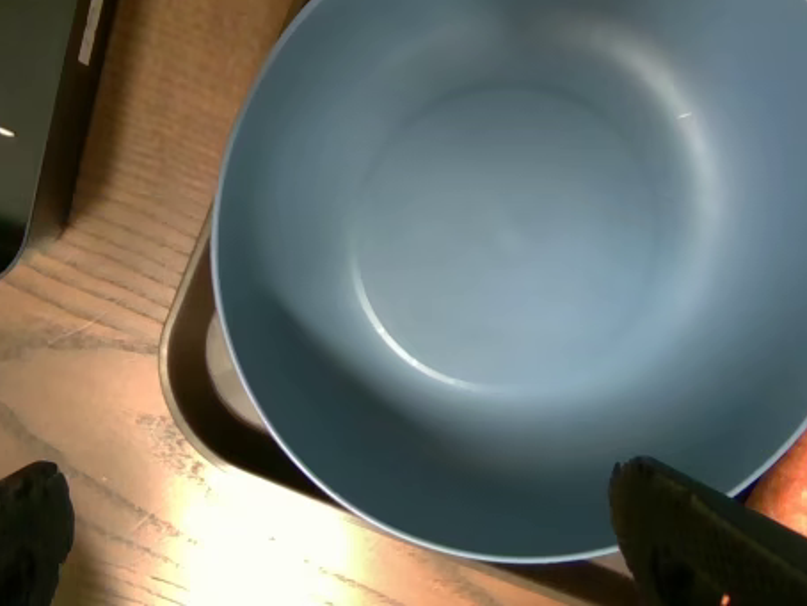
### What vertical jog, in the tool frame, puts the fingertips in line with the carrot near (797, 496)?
93 millimeters down

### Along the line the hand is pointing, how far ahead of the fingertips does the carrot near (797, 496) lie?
89 millimeters

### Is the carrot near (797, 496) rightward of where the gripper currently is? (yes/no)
Yes

